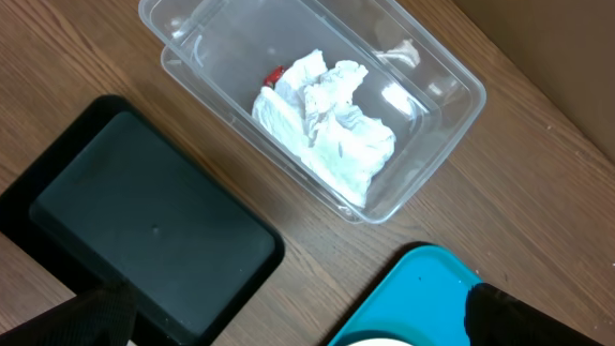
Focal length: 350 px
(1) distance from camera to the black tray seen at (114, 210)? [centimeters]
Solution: 40.2
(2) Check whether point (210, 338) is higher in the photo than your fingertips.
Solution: no
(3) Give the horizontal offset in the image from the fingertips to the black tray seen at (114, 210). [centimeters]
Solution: left by 21.9
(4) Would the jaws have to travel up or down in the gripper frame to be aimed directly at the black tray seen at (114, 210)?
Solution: down
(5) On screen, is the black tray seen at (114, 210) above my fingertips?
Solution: yes
